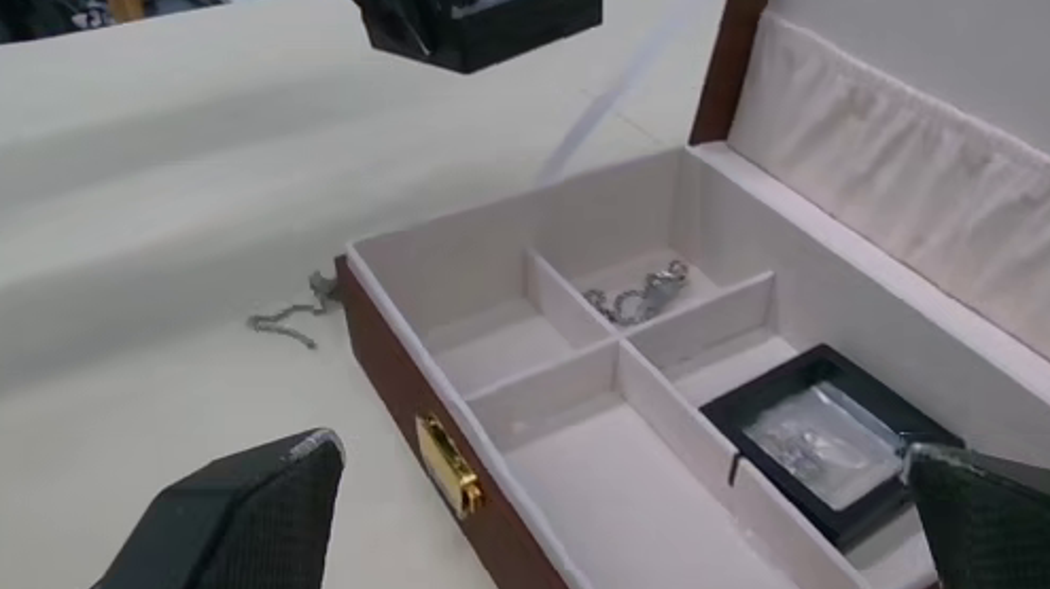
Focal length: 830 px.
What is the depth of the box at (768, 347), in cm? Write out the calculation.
Real span ≈ 22.7 cm
Opposite edges: (490, 573), (1021, 144)
Span in pixels = √((1021 - 490)² + (573 - 144)²) = 683 px
Depth = focal length × real span / span in pixels = 830 × 22.7 / 683 = 27.6 cm
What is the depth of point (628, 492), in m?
0.298
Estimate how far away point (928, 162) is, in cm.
30.2
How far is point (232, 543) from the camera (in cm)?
7.0
